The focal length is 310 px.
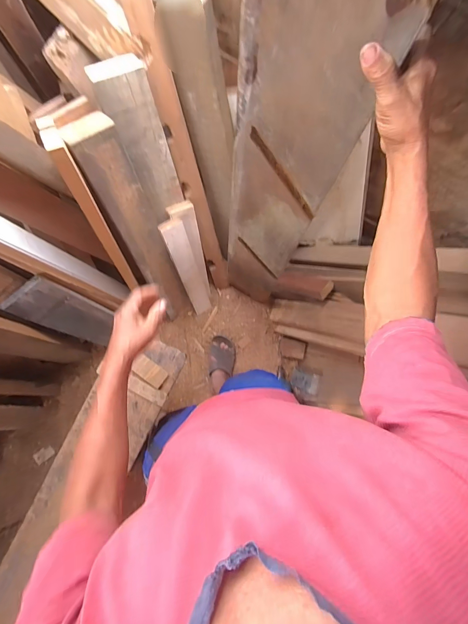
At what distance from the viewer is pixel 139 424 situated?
827 mm

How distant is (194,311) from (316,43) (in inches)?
41.96

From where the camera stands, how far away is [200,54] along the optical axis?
687 mm

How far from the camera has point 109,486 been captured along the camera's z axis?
433mm

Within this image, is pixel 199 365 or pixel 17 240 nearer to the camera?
pixel 17 240

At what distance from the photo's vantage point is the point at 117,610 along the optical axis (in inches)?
8.67

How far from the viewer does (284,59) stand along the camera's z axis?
0.40 meters

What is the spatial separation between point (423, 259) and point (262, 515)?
1.114ft

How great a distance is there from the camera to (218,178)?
1.01m

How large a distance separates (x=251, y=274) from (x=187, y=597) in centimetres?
98.3

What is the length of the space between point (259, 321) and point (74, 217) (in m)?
0.81

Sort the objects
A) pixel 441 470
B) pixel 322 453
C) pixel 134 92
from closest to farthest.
1. pixel 441 470
2. pixel 322 453
3. pixel 134 92

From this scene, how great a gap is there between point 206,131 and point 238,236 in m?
0.29

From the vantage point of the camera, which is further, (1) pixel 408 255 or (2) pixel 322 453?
(1) pixel 408 255

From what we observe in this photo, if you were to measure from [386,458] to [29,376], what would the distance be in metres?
1.20

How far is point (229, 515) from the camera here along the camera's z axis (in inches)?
10.26

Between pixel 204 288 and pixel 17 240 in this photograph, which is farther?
pixel 204 288

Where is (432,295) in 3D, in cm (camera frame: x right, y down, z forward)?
(24.4, -2.1, 38.4)

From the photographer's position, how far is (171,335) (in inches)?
53.52

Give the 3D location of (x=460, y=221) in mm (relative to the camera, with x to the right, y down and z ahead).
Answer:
(749, -300, 1034)

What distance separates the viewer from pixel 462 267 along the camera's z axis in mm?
956

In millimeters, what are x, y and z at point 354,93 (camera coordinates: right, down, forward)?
(152, -276, 396)

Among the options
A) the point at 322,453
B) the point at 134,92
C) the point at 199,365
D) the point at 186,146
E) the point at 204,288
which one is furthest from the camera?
the point at 199,365
